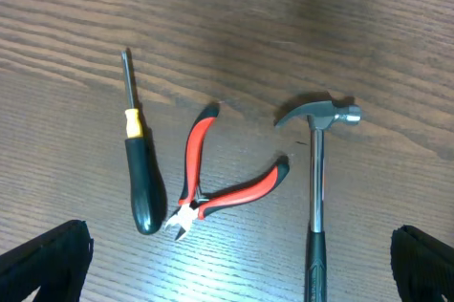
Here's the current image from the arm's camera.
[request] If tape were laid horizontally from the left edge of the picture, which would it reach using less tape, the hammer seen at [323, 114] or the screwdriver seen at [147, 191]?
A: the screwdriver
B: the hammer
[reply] A
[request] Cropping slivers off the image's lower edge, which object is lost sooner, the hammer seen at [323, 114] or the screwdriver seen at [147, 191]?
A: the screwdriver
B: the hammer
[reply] A
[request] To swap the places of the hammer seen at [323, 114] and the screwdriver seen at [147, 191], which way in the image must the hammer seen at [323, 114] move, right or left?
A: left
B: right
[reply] A
